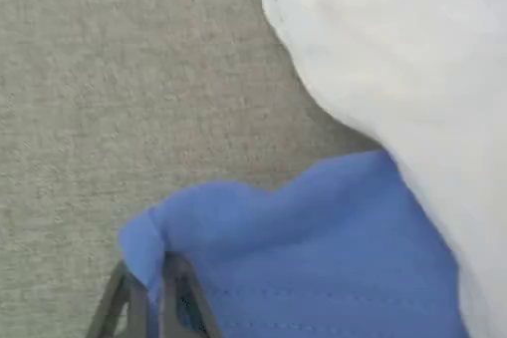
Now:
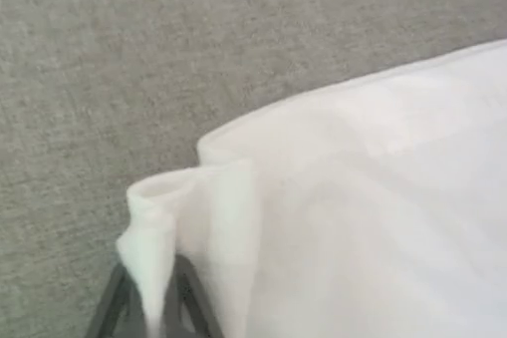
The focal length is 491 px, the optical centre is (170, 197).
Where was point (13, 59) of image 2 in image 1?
out of view
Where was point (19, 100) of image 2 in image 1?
out of view
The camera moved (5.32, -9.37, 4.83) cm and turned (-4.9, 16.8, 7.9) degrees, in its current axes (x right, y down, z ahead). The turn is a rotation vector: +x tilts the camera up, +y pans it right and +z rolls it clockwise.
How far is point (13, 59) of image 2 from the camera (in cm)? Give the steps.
Match in image 1: out of view, so can't triangulate
Estimated depth ≈ 12.8 cm
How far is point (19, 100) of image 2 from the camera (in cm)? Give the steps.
Match in image 1: out of view, so can't triangulate
Estimated depth ≈ 12.4 cm
